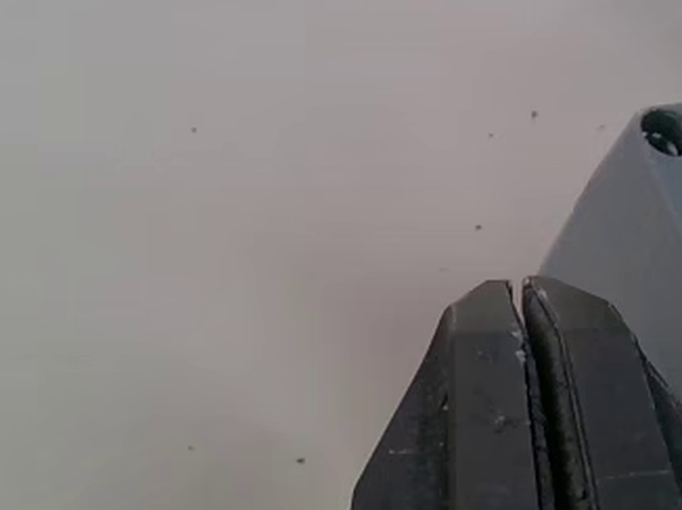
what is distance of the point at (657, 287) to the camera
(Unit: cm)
9.9 centimeters

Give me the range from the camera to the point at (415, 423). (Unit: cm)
6.9 centimeters

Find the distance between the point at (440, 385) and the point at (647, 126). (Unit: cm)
5.1 centimeters

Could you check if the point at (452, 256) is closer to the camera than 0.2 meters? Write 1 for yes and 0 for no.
1

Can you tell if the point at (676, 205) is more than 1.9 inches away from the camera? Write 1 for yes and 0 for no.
1

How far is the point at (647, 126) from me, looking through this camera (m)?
0.102 meters

